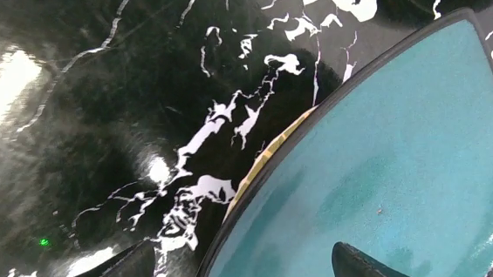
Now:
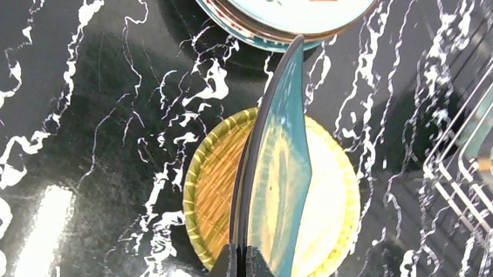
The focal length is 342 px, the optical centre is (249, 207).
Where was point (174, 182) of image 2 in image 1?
[237, 129]
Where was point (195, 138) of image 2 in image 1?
[298, 70]
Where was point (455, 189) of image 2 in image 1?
out of view
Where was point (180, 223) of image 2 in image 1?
[221, 200]
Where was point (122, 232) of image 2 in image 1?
[122, 184]
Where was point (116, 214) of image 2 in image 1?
[122, 149]
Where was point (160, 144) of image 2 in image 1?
[243, 53]
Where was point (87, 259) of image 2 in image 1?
[41, 211]
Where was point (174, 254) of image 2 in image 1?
[192, 247]
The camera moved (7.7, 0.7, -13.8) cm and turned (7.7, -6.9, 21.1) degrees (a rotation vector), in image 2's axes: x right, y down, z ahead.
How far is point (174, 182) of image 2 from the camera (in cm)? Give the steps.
In image 1: (237, 129)
Lens distortion: small
Corrected for the turn = (237, 129) rotated by (-7.7, 6.9, -21.1) degrees = (259, 177)
Disparity in x = 259 - 174 = 85 px
Pixels from centre = 259 - 249 = 10 px
Depth = (focal length * move right - pixels from centre * move ahead) / disparity = (342 * 7.7 - 10 * (-13.8)) / 85 = (2633.4 - (-138)) / 85 = 2771.4 / 85 = 32.6 cm
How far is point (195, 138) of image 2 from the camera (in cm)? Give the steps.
In image 1: (298, 70)
Lens distortion: small
Corrected for the turn = (298, 70) rotated by (-7.7, 6.9, -21.1) degrees = (293, 103)
Disparity in x = 293 - 195 = 98 px
Pixels from centre = 293 - 249 = 44 px
Depth = (focal length * move right - pixels from centre * move ahead) / disparity = (342 * 7.7 - 44 * (-13.8)) / 98 = (2633.4 - (-607.2)) / 98 = 3240.6 / 98 = 33.1 cm
